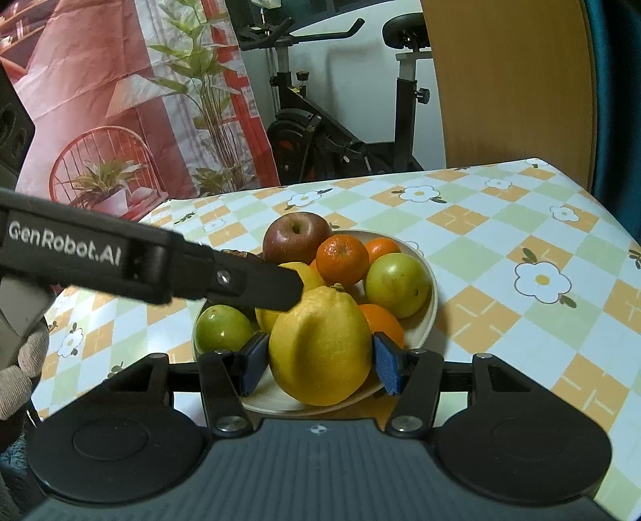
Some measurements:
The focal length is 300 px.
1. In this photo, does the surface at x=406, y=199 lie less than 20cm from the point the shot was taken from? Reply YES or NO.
NO
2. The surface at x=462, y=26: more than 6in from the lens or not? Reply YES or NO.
YES
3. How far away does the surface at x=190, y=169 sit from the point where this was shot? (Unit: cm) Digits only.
102.5
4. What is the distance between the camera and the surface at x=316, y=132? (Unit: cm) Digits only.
113.8
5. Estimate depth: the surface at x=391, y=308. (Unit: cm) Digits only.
19.3
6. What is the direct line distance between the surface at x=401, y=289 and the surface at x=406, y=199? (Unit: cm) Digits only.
22.8
